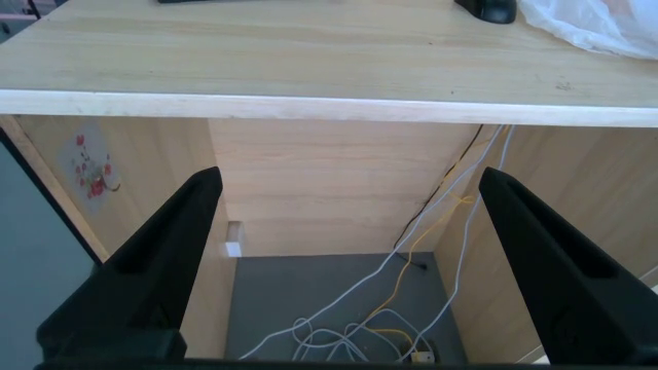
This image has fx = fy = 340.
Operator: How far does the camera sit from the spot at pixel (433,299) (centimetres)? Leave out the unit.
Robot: 114.4
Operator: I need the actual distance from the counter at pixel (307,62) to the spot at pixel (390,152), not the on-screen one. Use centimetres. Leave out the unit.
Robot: 64.7
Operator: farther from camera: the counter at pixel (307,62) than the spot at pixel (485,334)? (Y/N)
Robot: N
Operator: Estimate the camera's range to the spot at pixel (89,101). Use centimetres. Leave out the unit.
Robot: 23.1
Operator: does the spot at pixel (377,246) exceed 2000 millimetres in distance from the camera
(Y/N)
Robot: N
